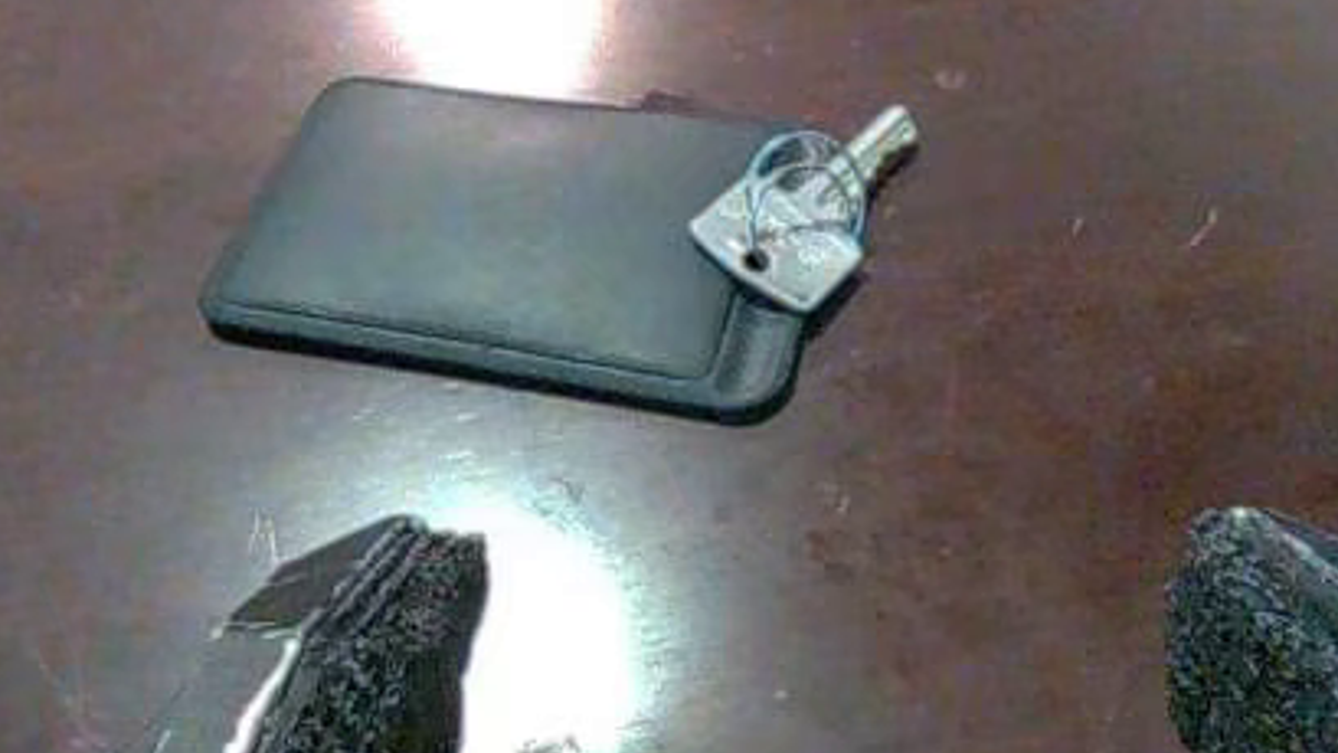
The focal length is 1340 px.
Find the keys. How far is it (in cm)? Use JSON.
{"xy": [793, 224], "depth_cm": 23.4}
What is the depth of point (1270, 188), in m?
0.24
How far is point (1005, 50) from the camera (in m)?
0.26
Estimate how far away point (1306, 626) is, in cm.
8.9
